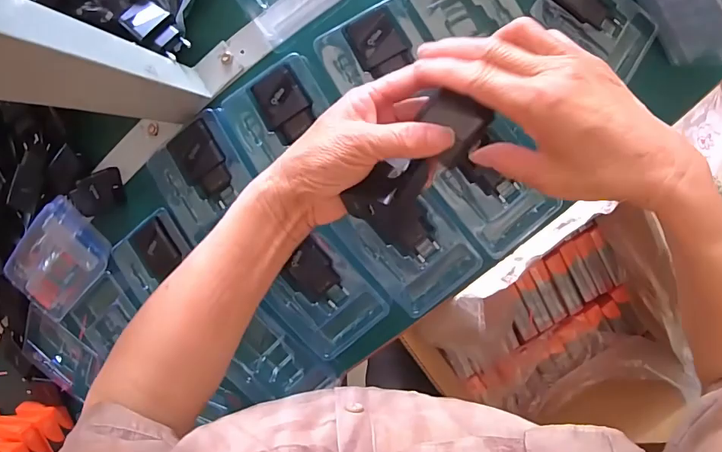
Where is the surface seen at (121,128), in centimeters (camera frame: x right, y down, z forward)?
(-29.2, -11.1, 49.9)

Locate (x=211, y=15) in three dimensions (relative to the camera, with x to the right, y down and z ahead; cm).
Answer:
(-15.8, -20.7, 42.1)

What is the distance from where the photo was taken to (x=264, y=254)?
0.303m

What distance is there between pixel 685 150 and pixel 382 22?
0.280 m

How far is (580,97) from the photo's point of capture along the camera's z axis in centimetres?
20.8

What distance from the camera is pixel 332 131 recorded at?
0.279 meters

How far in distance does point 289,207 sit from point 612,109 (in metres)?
0.199

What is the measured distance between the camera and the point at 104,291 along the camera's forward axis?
46.7cm

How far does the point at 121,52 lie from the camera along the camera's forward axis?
28.1 cm

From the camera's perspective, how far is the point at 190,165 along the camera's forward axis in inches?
16.69

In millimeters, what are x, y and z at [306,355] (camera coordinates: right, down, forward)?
(-57, 130, 459)

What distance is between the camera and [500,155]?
26.1cm

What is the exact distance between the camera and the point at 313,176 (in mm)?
284

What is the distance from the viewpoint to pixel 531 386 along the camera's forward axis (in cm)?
86.3
